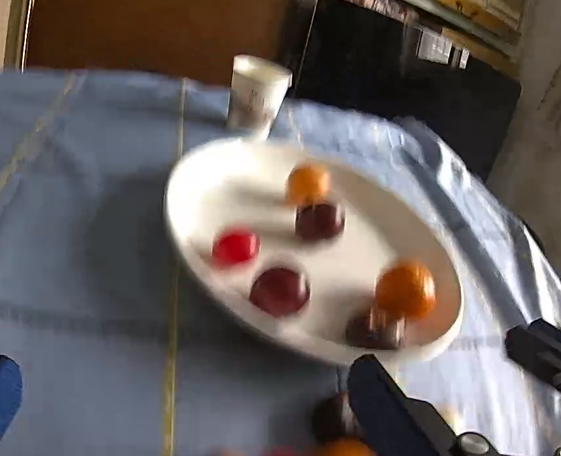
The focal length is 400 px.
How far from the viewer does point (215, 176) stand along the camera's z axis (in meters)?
0.35

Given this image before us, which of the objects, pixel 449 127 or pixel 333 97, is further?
pixel 449 127

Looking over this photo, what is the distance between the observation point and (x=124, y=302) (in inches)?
9.28

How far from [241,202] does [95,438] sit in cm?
23.6

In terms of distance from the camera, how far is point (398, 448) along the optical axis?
0.276ft

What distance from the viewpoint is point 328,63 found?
1229 millimetres

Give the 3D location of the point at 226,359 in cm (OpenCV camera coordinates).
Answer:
(-3.0, 7.9, 23.1)

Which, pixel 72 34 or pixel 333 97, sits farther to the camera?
pixel 333 97

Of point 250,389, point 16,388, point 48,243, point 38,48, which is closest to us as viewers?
point 16,388

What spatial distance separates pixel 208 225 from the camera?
0.31m

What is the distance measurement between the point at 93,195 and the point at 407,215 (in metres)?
0.30

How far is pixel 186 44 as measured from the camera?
1.16 meters

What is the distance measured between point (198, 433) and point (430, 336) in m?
0.18

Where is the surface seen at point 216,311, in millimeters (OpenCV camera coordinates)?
(-41, 55, 257)

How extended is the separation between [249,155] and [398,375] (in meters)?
0.24

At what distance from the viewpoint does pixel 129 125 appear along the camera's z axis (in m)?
0.43

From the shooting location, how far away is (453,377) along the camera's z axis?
286mm

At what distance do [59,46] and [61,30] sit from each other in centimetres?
5.5

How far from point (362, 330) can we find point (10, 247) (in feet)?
0.81

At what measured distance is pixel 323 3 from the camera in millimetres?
1111

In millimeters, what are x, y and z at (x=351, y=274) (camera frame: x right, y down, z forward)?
(60, 38, 334)

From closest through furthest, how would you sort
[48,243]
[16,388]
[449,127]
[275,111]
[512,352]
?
[16,388] < [512,352] < [48,243] < [275,111] < [449,127]

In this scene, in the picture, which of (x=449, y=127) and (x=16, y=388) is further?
(x=449, y=127)
